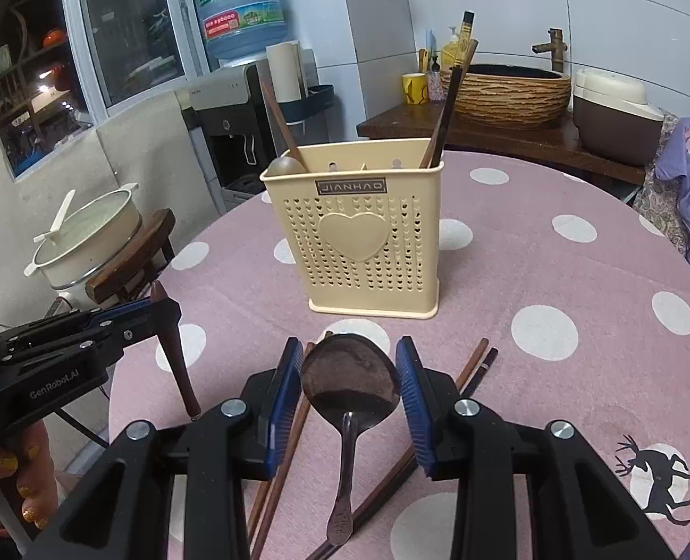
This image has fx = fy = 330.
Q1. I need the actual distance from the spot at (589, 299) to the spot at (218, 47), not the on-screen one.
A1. 105.3 centimeters

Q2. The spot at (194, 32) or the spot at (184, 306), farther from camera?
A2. the spot at (194, 32)

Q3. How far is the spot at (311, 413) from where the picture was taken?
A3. 25.7 centimeters

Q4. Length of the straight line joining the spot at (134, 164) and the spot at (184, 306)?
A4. 74.5 centimeters

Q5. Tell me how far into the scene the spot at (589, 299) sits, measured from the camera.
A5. 28.0 centimeters

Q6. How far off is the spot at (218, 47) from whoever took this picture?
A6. 72.9 centimeters

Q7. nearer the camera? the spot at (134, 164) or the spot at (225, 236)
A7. the spot at (225, 236)

